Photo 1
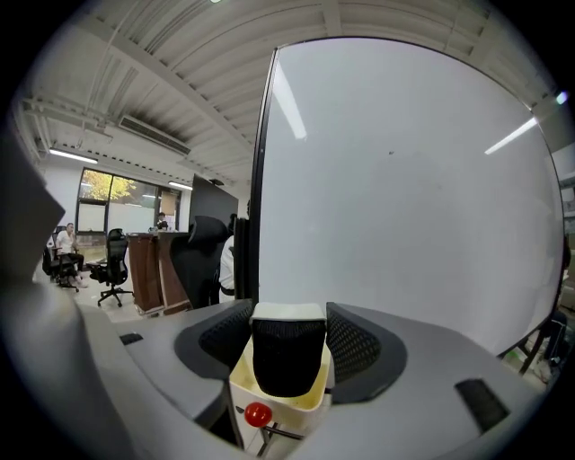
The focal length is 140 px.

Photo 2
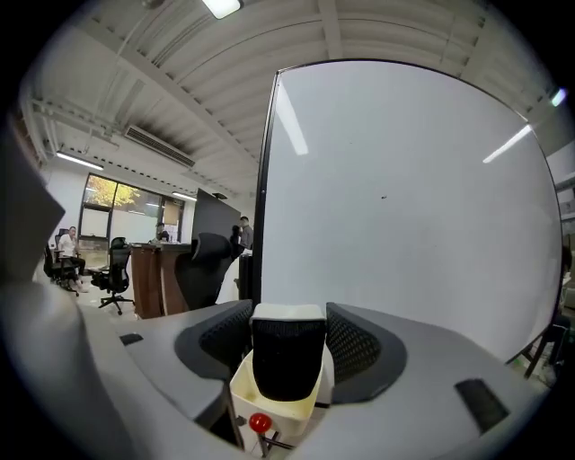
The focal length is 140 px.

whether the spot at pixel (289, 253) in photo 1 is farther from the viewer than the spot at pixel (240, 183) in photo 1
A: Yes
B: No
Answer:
B
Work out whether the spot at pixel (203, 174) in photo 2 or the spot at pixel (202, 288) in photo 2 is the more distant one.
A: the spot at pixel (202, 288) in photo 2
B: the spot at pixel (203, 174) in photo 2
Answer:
B
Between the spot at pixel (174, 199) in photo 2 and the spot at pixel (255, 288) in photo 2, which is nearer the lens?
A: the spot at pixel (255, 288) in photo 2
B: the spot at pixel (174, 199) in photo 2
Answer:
A
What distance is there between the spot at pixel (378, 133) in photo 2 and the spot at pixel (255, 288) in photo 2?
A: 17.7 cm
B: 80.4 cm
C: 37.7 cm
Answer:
C
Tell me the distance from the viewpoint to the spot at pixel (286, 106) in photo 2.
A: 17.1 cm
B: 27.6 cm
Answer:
B
